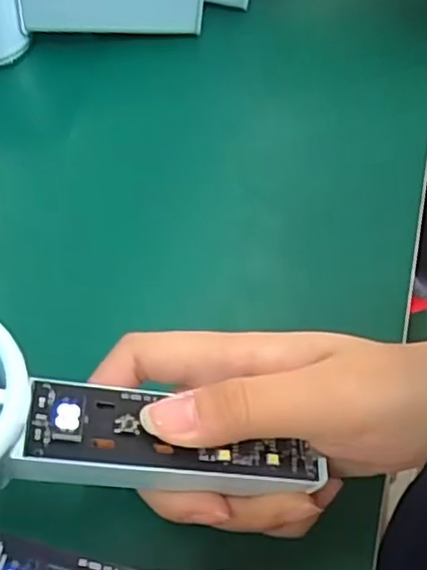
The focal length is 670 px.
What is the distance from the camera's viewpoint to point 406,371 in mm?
215

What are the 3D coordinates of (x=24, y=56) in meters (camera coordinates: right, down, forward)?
(-0.108, -0.130, 0.391)

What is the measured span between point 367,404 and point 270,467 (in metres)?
0.04

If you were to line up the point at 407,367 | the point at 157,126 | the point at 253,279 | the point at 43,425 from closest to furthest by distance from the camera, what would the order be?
the point at 43,425 → the point at 407,367 → the point at 157,126 → the point at 253,279

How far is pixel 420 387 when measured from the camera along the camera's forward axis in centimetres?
21.1

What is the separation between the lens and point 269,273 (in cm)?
56.6

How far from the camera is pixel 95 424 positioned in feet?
0.66

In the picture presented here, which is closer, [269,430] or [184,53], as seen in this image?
[269,430]

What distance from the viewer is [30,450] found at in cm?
19.3

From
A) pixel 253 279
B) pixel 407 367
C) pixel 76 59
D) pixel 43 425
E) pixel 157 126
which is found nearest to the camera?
pixel 43 425

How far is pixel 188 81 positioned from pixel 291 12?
0.08 m

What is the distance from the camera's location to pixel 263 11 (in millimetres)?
413

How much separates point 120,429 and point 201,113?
29.4 centimetres

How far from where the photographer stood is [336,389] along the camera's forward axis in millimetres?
201

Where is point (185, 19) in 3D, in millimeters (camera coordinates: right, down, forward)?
(-16, -147, 383)

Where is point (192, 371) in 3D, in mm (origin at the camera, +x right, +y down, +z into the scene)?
(-7, 30, 228)

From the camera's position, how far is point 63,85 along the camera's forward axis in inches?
16.27

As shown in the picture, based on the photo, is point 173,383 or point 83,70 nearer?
point 173,383

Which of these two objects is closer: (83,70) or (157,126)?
(83,70)

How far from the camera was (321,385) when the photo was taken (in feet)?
0.66

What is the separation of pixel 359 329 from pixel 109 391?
432 mm

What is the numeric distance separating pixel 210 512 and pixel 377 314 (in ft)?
1.35

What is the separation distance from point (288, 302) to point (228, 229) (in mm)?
95
